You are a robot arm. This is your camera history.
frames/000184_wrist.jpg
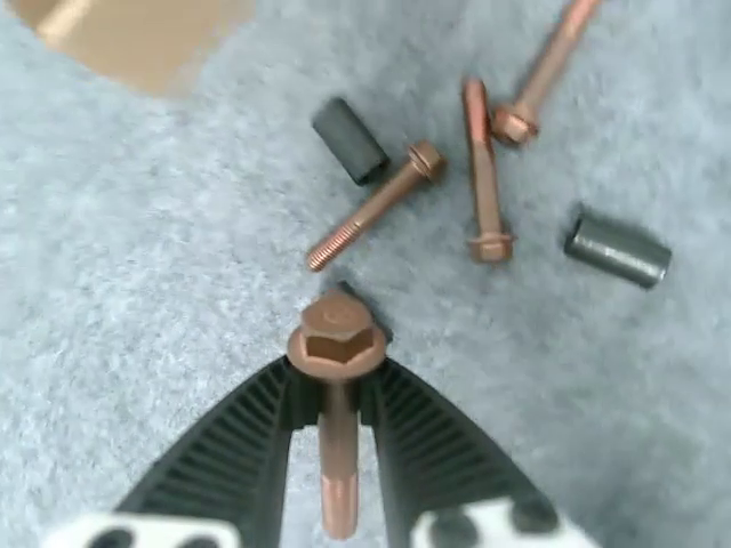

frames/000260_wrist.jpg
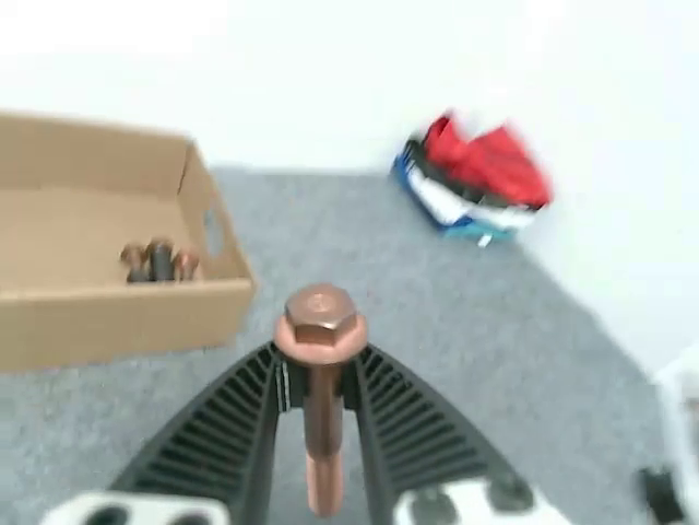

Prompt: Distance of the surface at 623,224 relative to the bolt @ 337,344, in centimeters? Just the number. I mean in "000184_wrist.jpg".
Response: 13.4

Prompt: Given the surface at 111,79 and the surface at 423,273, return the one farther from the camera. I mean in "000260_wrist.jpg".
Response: surface at 423,273

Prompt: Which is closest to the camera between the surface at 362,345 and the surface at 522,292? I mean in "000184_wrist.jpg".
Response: surface at 362,345

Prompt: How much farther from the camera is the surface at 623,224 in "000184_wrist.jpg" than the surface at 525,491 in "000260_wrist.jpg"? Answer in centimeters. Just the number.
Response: 12.0

